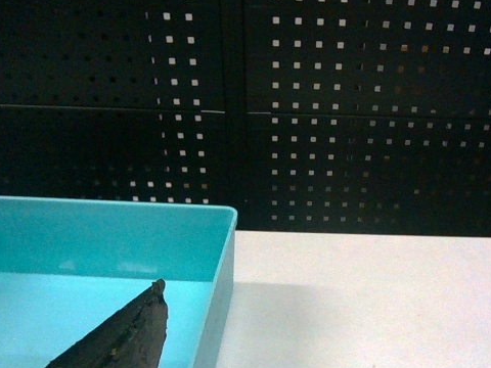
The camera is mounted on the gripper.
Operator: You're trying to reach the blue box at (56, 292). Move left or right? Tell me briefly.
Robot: Hmm, left.
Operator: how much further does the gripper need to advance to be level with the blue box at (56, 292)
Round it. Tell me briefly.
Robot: The blue box at (56, 292): 0.26 meters.
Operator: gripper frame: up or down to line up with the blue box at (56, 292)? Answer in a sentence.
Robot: It's down.
